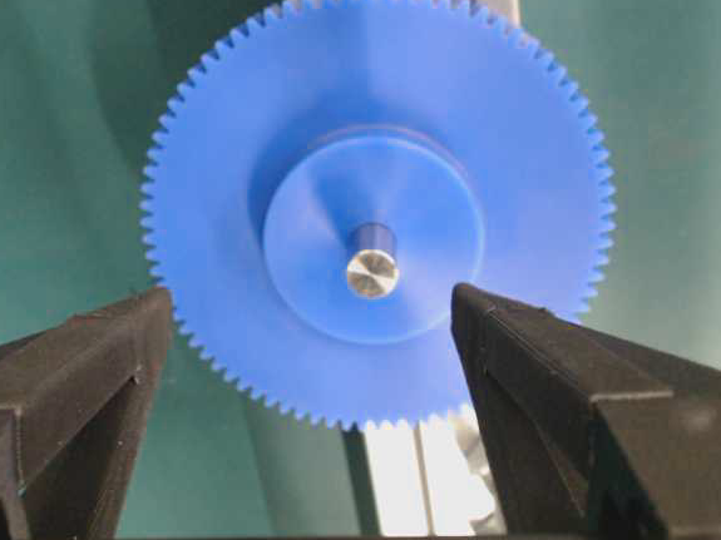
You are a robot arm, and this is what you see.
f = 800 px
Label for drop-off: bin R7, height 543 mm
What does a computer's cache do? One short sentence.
It keeps frequently used data close by so it can be accessed faster.

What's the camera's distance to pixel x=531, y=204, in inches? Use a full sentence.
The range from the camera to pixel x=531, y=204 is 6.6 inches.

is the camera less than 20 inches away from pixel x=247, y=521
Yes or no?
Yes

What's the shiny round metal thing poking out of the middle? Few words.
The end of a metal shaft

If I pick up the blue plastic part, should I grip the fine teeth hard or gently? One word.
Gently

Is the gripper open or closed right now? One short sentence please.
The gripper is open.

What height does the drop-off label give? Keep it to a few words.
543 mm

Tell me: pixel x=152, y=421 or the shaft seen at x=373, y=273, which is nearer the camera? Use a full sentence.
Measured from the camera, the closer of pixel x=152, y=421 and the shaft seen at x=373, y=273 is the shaft seen at x=373, y=273.

